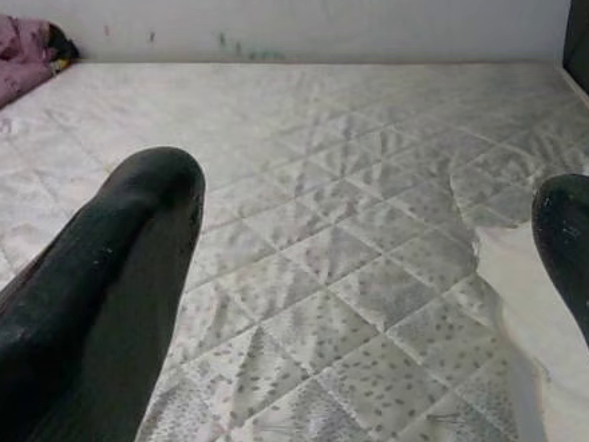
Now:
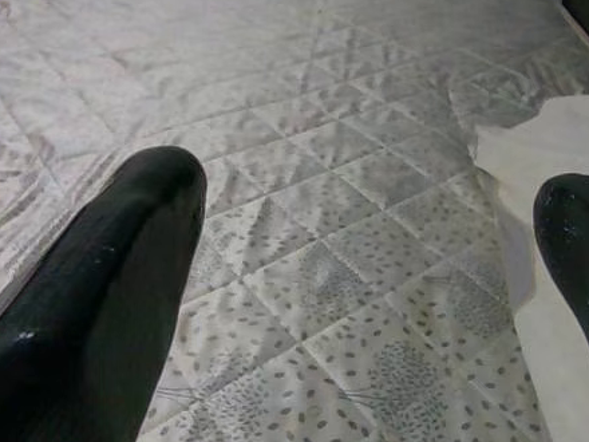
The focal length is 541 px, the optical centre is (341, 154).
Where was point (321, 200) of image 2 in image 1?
[316, 326]
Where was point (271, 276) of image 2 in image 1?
[260, 428]
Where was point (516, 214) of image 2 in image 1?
[520, 346]
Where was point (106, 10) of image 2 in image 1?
[104, 118]
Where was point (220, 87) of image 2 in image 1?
[213, 197]
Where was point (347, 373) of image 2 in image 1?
out of view
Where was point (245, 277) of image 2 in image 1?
[233, 432]
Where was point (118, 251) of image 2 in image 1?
on the gripper
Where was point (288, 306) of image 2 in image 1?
out of view
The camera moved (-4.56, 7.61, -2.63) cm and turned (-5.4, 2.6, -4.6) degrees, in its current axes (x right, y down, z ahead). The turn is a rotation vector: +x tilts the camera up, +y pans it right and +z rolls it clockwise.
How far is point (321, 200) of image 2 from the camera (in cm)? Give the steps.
Match in image 1: (316, 326)
Lens distortion: small
With the camera's turn undone = (316, 326) rotated by (5.4, -2.6, 4.6) degrees = (281, 268)
Shift in y = 268 - 200 = 68 px
Pixels from centre = 268 - 154 = 114 px
Depth = (focal length · move down - pixels from centre · move ahead) / shift = (541 · 7.61 - 114 · (-2.63)) / 68 = (4117.01 - (-299.82)) / 68 = 4416.83 / 68 = 65.0 cm
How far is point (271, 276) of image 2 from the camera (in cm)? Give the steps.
Match in image 1: (260, 428)
Lens distortion: small
With the camera's turn undone = (260, 428) rotated by (5.4, -2.6, 4.6) degrees = (220, 361)
Shift in y = 361 - 276 = 85 px
Pixels from centre = 361 - 154 = 207 px
Depth = (focal length · move down - pixels from centre · move ahead) / shift = (541 · 7.61 - 207 · (-2.63)) / 85 = (4117.01 - (-544.41)) / 85 = 4661.42 / 85 = 54.8 cm
